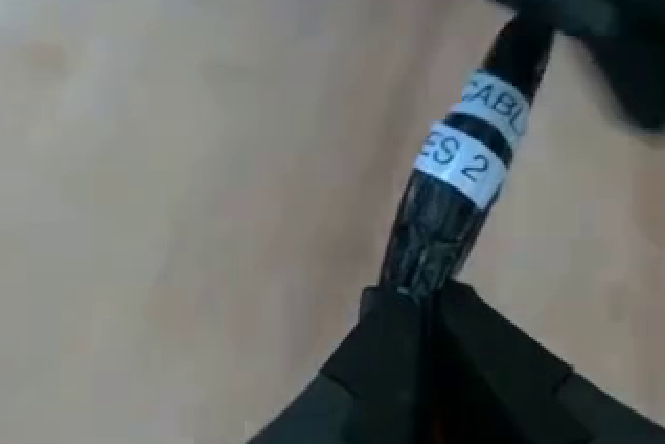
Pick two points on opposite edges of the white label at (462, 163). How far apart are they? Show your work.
Physical size: about 1.4 cm
Endpoints: (425, 141), (498, 186)
Size in the image = sqrt((498 - 425)^2 + (186 - 141)^2) = 86 px
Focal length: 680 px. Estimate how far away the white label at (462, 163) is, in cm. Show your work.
Depth = focal length * physical size / size in the image = 680 * 1.4 / 86 = 11.1 cm
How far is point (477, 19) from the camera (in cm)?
30.4
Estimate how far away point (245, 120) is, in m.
0.252
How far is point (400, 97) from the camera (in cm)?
27.2
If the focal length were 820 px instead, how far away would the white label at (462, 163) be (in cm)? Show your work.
Depth = focal length * physical size / size in the image = 820 * 1.4 / 86 = 13.3 cm
